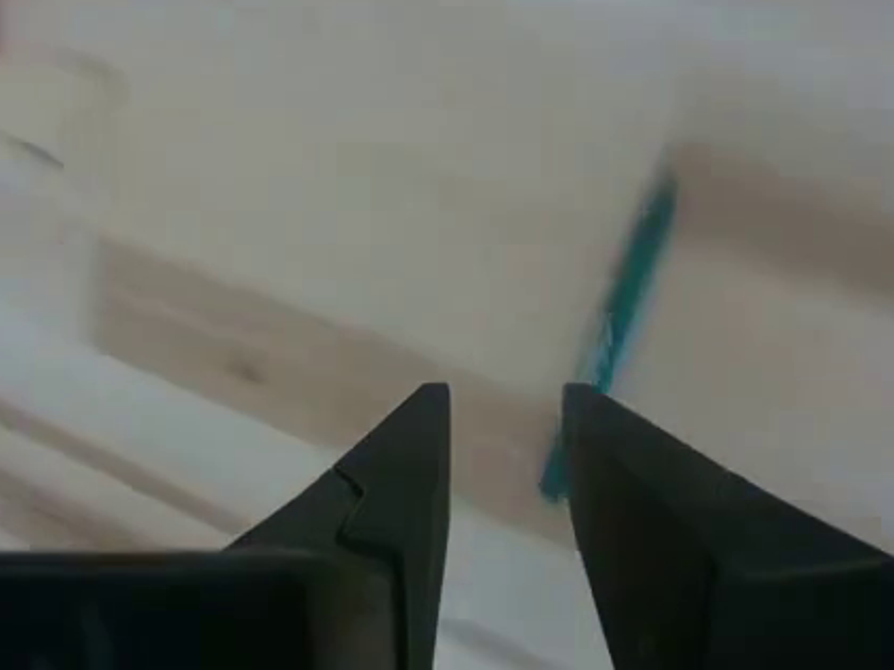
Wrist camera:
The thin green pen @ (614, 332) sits eight centimetres from the gripper's fingertips.
